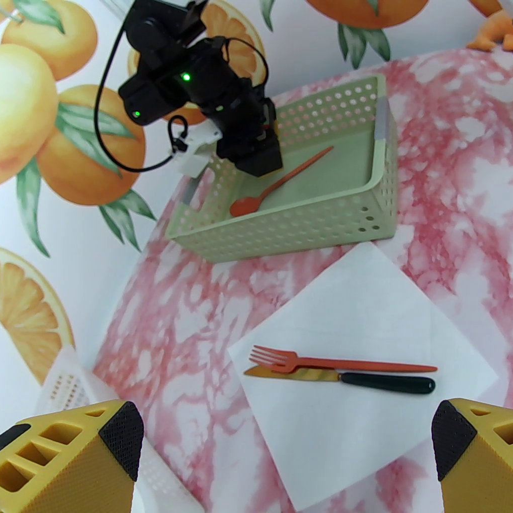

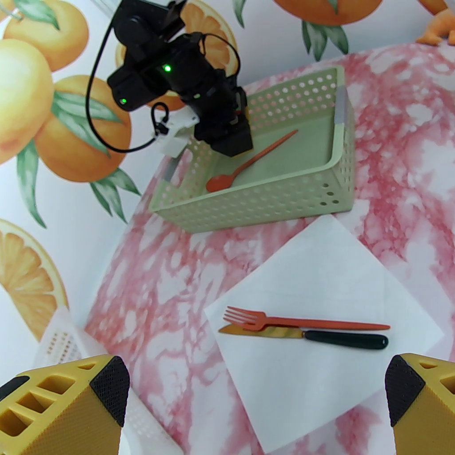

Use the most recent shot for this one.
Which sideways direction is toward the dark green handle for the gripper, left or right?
right
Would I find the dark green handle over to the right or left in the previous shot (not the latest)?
right
